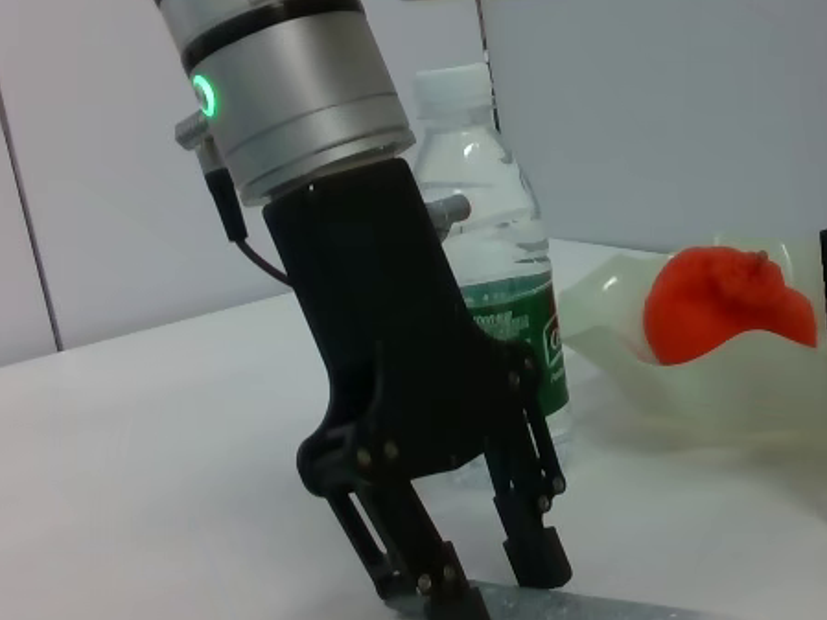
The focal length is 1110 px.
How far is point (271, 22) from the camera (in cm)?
30.7
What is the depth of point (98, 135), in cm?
84.8
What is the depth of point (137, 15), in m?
0.852
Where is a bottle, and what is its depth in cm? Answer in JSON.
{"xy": [498, 251], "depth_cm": 45.3}
